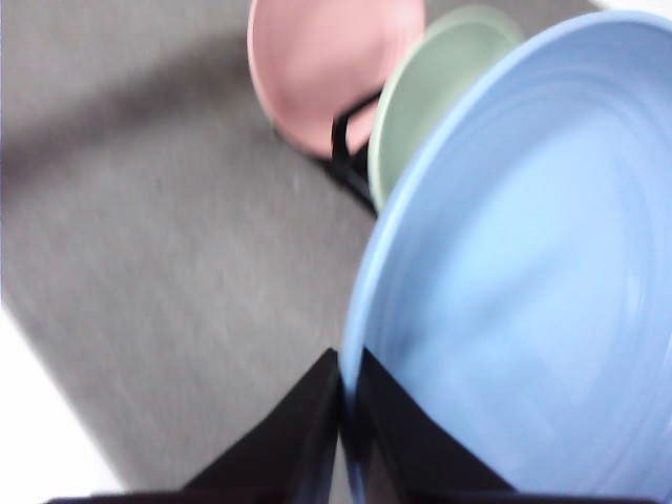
**Question:** I wonder if point (191, 117) is further away from the camera than point (282, 119). Reply YES or NO.
**Answer:** YES

**Question:** Relative to the camera, is point (445, 435) nearer than point (531, 24)? Reply YES or NO.
**Answer:** YES

**Question:** Is point (421, 96) out past 50cm from the camera? Reply YES or NO.
**Answer:** NO

**Question:** Estimate the camera's range to point (282, 339).
**Answer:** Around 40.2cm.

**Question:** What's the distance between point (531, 24) and point (282, 339)?
**Answer:** approx 56.2cm

